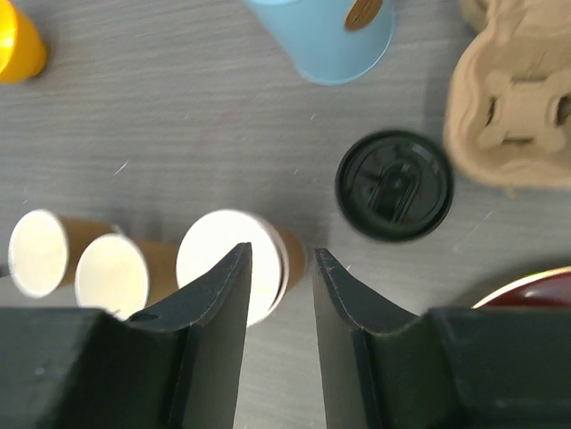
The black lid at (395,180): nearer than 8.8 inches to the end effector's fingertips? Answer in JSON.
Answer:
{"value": true}
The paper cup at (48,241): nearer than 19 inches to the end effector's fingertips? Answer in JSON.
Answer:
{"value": true}
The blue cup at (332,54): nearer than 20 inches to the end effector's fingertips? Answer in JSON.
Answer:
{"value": true}
